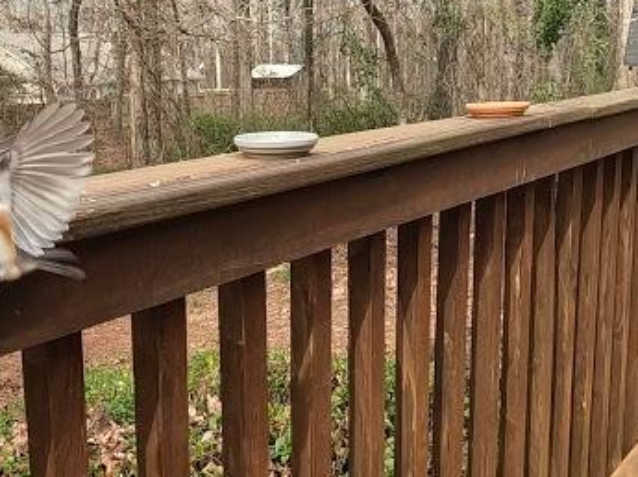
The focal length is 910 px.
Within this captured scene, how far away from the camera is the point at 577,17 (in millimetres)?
14161

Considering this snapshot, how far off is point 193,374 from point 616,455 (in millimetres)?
2285

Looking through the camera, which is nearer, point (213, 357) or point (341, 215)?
point (341, 215)

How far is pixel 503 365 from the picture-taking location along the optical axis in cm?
181

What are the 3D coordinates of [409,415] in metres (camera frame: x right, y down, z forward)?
(0.15, 0.28, 1.49)

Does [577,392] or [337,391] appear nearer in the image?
[577,392]

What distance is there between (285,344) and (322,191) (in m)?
4.21

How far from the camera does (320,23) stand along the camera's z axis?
11575mm

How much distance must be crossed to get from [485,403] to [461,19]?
11.0 meters

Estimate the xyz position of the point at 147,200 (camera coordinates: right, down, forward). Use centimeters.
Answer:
(-17, -4, 87)

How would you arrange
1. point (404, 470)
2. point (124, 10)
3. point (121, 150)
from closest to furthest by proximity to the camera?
1. point (404, 470)
2. point (124, 10)
3. point (121, 150)

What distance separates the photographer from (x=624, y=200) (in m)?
2.31

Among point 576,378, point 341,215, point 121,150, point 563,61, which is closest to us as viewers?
point 341,215

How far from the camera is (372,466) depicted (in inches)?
55.8

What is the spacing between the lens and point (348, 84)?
487 inches

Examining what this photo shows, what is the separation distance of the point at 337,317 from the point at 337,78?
652 centimetres

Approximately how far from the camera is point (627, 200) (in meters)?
2.31

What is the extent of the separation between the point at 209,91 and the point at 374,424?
34.6ft

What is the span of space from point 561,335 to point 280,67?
1033 centimetres

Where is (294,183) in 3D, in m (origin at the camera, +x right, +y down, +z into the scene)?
(-0.03, -0.07, 1.10)

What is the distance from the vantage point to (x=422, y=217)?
1.45 meters

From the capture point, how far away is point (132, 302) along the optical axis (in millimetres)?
927

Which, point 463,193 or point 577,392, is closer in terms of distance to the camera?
point 463,193
